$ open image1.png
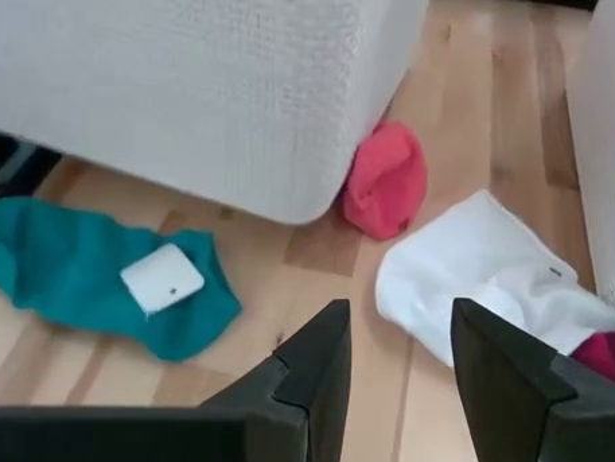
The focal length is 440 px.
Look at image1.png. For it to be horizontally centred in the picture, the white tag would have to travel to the right.
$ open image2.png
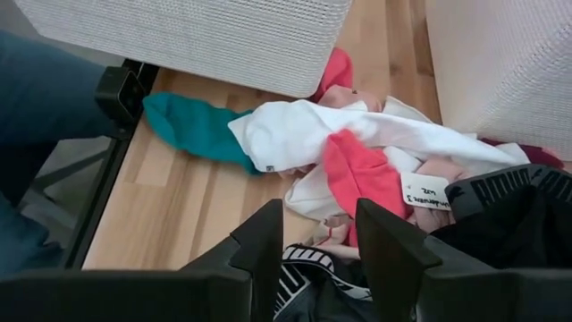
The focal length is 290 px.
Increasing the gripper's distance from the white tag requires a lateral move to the left.
